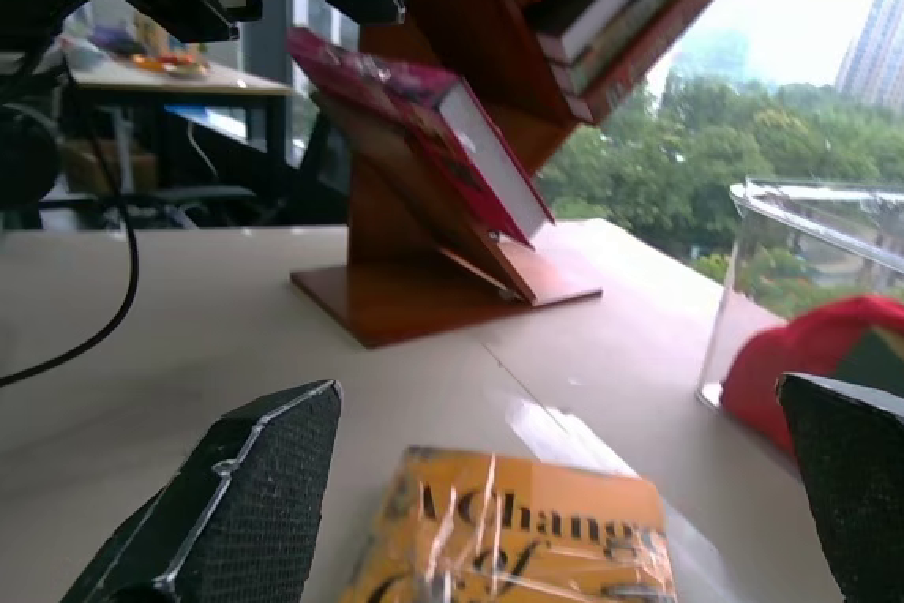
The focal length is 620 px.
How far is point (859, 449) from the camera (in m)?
0.079
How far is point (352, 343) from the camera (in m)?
0.494
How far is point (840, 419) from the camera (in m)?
0.084
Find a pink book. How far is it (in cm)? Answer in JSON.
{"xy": [426, 100], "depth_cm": 37.7}
